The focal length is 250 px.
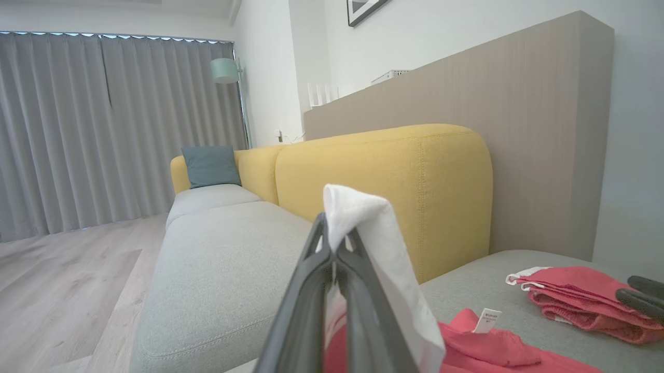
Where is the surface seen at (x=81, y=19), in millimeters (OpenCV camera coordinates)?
(-2699, -1932, 2529)

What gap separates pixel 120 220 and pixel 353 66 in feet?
10.281

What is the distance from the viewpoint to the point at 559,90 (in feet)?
1.852

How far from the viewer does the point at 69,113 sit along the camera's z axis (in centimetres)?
259.4

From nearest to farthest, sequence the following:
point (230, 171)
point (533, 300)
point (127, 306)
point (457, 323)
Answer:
point (457, 323), point (533, 300), point (127, 306), point (230, 171)

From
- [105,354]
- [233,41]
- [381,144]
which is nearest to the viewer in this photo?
[381,144]

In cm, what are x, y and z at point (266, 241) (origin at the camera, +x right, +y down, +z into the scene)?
(-20.1, 13.5, 77.7)

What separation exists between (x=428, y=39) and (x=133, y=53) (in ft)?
11.067

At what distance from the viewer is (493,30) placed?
85.4cm

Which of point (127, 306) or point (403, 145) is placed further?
point (127, 306)

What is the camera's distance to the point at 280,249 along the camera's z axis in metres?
0.706

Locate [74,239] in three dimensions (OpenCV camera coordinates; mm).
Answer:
(-2462, 396, 2316)

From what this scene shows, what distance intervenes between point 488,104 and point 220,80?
3245mm

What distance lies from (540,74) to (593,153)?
9.50 inches

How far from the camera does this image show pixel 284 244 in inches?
29.35

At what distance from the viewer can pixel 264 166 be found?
1700 millimetres

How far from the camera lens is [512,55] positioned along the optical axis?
2.082 ft

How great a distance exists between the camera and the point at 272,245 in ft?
2.426

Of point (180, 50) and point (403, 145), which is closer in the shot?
point (403, 145)

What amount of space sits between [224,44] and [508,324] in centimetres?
404.2

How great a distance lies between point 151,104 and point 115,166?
83.8 centimetres

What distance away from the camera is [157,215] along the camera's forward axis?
3061 mm

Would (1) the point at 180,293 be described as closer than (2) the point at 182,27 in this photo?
Yes
